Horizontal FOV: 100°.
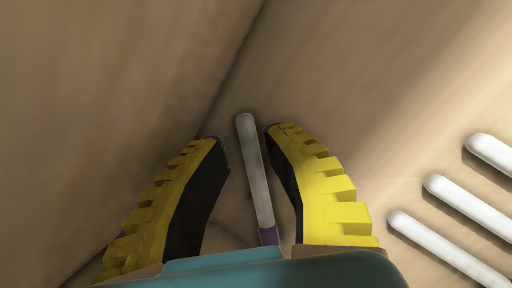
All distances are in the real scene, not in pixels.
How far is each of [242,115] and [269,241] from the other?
0.101 metres

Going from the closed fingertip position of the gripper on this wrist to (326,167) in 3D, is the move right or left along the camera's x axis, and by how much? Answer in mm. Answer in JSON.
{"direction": "right", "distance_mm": 34}

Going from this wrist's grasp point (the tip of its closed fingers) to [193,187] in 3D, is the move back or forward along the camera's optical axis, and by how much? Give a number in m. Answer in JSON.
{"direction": "back", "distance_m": 0.038}

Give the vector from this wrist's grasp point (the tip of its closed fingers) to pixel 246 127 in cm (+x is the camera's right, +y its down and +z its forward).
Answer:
(0.0, -1.7, 1.1)

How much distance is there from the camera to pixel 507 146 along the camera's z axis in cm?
12.7

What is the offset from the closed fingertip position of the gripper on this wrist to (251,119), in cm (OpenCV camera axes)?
(0.3, -2.3, 1.2)

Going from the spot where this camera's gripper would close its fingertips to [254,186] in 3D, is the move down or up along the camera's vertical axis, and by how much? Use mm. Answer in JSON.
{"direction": "down", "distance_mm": 26}

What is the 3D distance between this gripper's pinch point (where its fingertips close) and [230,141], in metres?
0.034

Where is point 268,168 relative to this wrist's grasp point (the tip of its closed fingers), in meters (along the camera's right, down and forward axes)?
(0.016, 0.014, 0.031)

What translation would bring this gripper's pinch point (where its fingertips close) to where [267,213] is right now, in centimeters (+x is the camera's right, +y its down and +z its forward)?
(1.5, 4.8, 2.8)

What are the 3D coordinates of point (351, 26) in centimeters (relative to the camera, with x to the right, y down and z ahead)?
(5.9, -7.2, 13.3)

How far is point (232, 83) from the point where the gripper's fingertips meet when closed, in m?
0.053

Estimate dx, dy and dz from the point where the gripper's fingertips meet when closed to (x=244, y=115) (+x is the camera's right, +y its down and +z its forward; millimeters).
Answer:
(-2, -25, 11)

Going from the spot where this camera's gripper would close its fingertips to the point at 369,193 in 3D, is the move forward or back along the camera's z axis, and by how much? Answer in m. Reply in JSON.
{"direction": "forward", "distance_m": 0.021}

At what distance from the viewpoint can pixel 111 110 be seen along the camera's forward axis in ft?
0.229

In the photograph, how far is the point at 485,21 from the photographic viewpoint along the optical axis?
121 mm

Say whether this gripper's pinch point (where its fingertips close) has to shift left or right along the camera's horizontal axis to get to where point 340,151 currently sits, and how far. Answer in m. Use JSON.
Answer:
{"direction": "right", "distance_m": 0.067}

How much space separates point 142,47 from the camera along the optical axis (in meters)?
0.066
